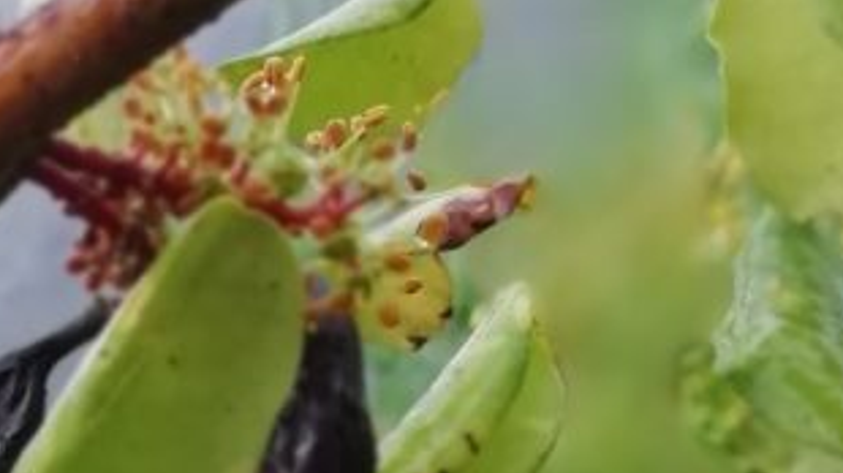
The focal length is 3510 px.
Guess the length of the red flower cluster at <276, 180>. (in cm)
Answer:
4.3cm.
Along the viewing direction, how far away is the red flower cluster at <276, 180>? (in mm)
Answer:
323mm.
